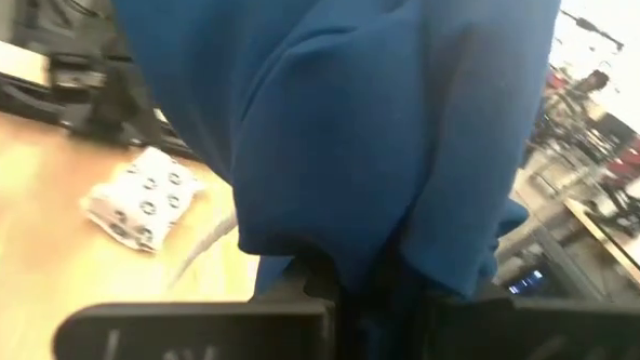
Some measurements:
I'd like the distance from the camera to the cloth at (361,248). In m, please. Leave out the unit.
=> 0.080
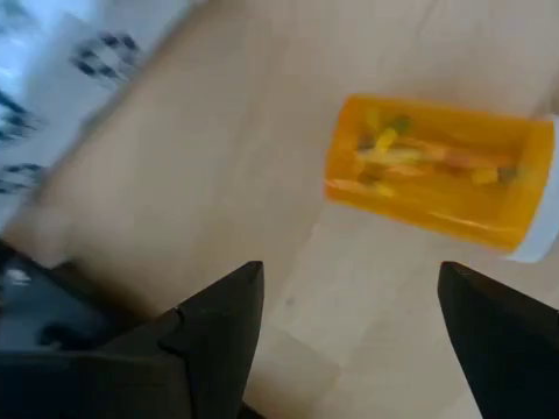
I'd like the distance from the camera to point (389,311). In m, please. Leave out the unit.
=> 0.166
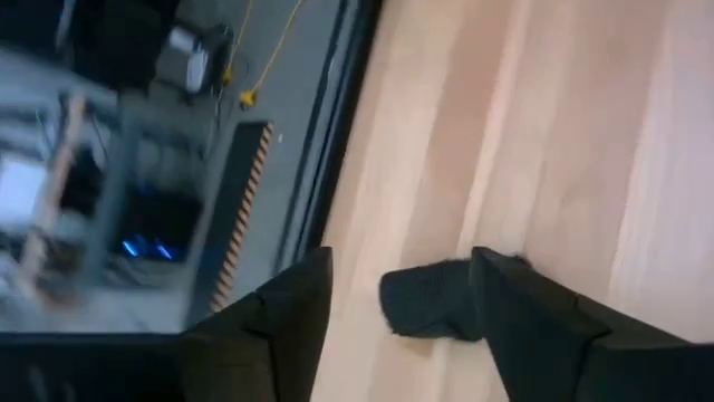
I'd like the distance from the camera to the small black cylinder at (430,310). In m, please. Leave out the unit.
=> 0.227
